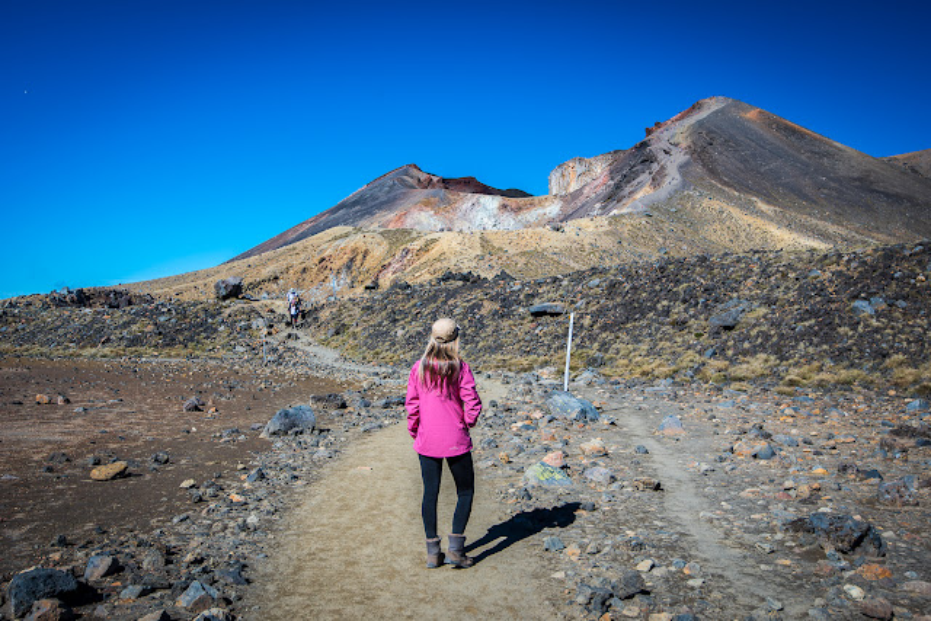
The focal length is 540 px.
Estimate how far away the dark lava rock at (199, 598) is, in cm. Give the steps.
Endpoints: (183, 591), (213, 604)
Actual size: about 25.6 cm
Size in pixels = sqrt((213 - 183)^2 + (604 - 591)^2) = 33 px
Depth = focal length * actual size / size in pixels = 540 * 25.6 / 33 = 418.9 cm
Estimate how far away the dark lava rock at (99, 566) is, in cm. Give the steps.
Endpoints: (84, 572), (118, 561)
Actual size: about 31.1 cm
Size in pixels = sqrt((118 - 84)^2 + (572 - 561)^2) = 36 px
Depth = focal length * actual size / size in pixels = 540 * 31.1 / 36 = 466.5 cm
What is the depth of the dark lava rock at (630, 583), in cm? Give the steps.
Endpoints: (612, 592), (643, 578)
Actual size: about 26.8 cm
Size in pixels = sqrt((643 - 612)^2 + (592 - 578)^2) = 34 px
Depth = focal length * actual size / size in pixels = 540 * 26.8 / 34 = 425.6 cm
